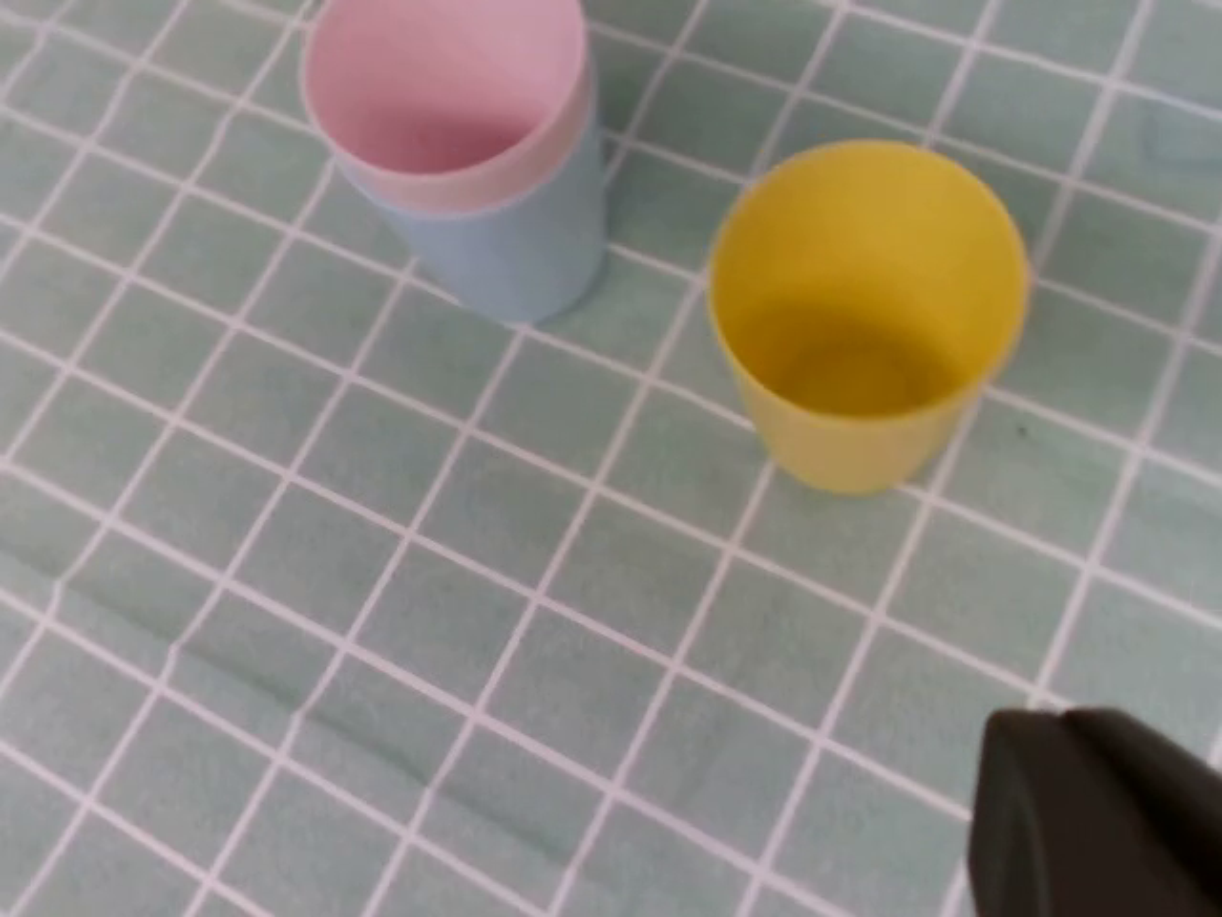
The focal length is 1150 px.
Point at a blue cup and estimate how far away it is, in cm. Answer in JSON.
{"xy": [506, 241], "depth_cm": 33.7}
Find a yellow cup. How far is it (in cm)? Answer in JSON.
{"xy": [869, 304], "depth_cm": 35.7}
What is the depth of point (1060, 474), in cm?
35.5
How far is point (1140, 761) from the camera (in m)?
0.099
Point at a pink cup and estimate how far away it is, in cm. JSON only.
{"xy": [447, 85], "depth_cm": 35.4}
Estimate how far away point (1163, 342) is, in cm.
36.5
